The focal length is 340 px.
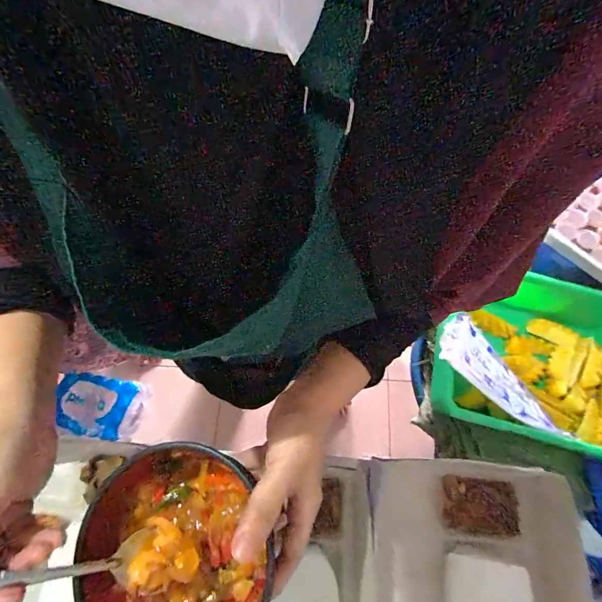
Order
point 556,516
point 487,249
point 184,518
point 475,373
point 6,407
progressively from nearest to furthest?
point 487,249, point 6,407, point 184,518, point 556,516, point 475,373

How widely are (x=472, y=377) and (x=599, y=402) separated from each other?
309mm

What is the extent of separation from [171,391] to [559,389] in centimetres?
114.0

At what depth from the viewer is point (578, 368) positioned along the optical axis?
670mm

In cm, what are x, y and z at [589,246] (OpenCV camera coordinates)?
(54.0, -10.2, 64.2)

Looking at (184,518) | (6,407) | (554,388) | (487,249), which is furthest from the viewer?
(554,388)

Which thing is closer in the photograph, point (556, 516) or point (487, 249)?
point (487, 249)

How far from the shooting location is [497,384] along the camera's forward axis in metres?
0.553

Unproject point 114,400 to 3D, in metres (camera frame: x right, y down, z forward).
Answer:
(-0.561, 0.299, 1.035)

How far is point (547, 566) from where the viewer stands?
37.3 cm

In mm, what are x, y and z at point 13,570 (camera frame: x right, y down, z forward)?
(-186, 174, 222)

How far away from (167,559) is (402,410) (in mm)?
945

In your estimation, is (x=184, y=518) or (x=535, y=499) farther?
(x=535, y=499)

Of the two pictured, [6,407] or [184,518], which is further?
[184,518]

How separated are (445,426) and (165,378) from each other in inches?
38.60

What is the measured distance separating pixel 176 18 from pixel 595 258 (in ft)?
2.579

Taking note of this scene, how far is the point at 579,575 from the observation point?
364 mm

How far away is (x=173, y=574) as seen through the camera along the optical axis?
244mm

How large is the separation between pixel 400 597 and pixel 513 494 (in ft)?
0.580

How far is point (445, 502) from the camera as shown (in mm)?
413

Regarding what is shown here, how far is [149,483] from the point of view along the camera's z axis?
291 mm

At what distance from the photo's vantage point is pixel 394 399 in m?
1.098

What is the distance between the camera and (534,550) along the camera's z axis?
382 millimetres
